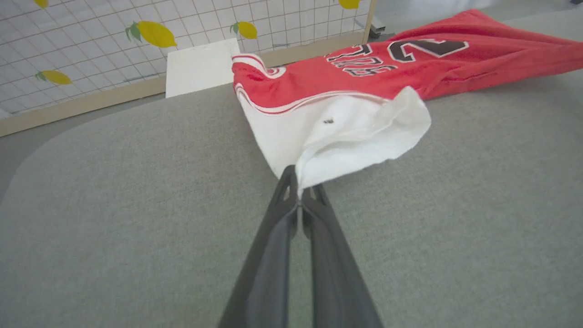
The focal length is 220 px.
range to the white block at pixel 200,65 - 26 inches.
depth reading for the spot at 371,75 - 10 inches.
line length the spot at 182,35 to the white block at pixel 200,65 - 4 inches.
